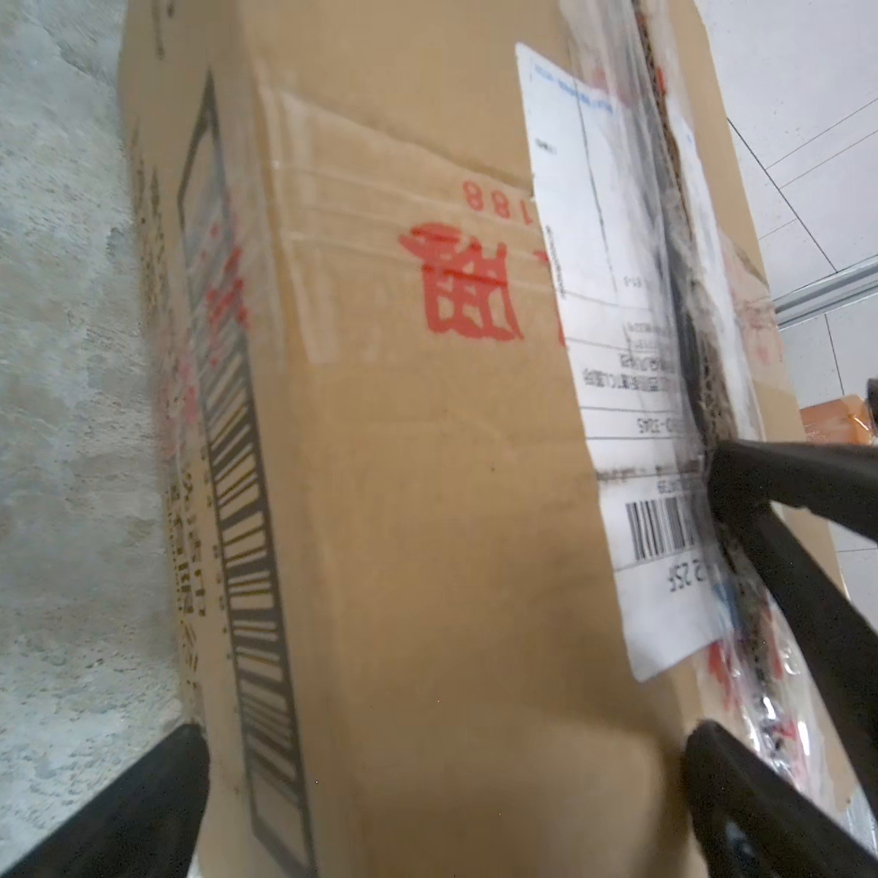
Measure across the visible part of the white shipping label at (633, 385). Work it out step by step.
Physical span ≈ 11.6 cm
Edge pixels: (570, 74), (688, 654)
Span in the image = √((688 - 570)² + (654 - 74)²) = 592 px
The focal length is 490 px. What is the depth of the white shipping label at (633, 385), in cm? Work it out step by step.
Distance = focal length × physical span / span in the image = 490 × 11.6 / 592 = 9.6 cm
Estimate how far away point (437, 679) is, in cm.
6.3
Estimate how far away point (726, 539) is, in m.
0.112
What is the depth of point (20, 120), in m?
0.158
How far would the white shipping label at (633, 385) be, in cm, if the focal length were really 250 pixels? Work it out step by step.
Distance = focal length × physical span / span in the image = 250 × 11.6 / 592 = 4.9 cm
